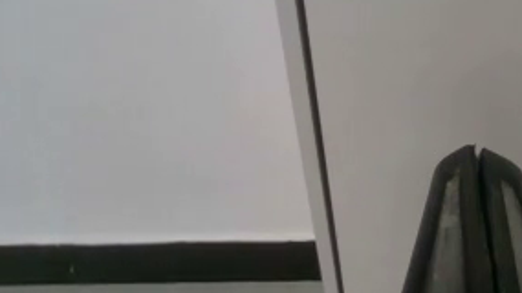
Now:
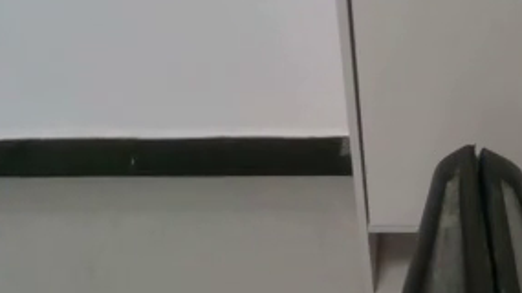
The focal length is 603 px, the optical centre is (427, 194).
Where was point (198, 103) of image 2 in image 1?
[145, 206]
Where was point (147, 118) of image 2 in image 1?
[83, 222]
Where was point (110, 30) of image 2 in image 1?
[27, 125]
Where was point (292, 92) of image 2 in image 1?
[260, 193]
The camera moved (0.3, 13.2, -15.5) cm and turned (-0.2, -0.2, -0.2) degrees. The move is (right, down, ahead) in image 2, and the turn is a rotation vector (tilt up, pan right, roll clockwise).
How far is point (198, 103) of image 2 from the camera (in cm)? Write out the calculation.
Same point in image 1: (145, 206)
Lens distortion: small
Without the rotation = (145, 206) rotated by (0.2, 0.2, 0.2) degrees = (148, 203)
Parallax in y = 203 − 103 = 100 px
Pixels from centre = 203 − 194 = 9 px
Depth = (focal length × move down − pixels from centre × move ahead) ÷ parallax = (603 × 13.2 − 9 × (-15.5)) ÷ 100 = (7959.6 − (-139.5)) ÷ 100 = 8099.1 ÷ 100 = 81.0 cm
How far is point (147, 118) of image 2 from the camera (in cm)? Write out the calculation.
Same point in image 1: (83, 222)
Lens distortion: small
Without the rotation = (83, 222) rotated by (0.2, 0.2, 0.2) degrees = (86, 219)
Parallax in y = 219 − 118 = 101 px
Pixels from centre = 219 − 194 = 25 px
Depth = (focal length × move down − pixels from centre × move ahead) ÷ parallax = (603 × 13.2 − 25 × (-15.5)) ÷ 101 = (7959.6 − (-387.5)) ÷ 101 = 8347.1 ÷ 101 = 82.6 cm
